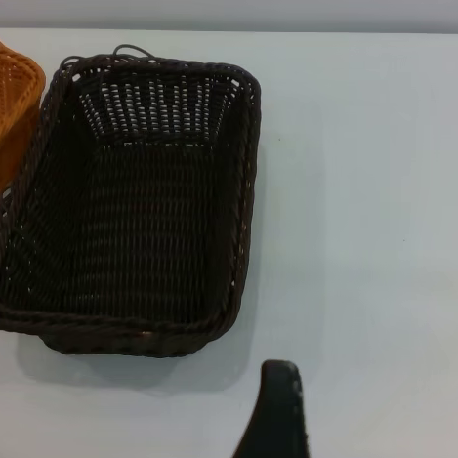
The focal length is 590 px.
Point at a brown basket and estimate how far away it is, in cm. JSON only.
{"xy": [118, 249], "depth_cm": 56.8}
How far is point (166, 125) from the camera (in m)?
0.634
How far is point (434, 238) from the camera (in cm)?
56.3
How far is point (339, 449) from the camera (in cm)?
45.8
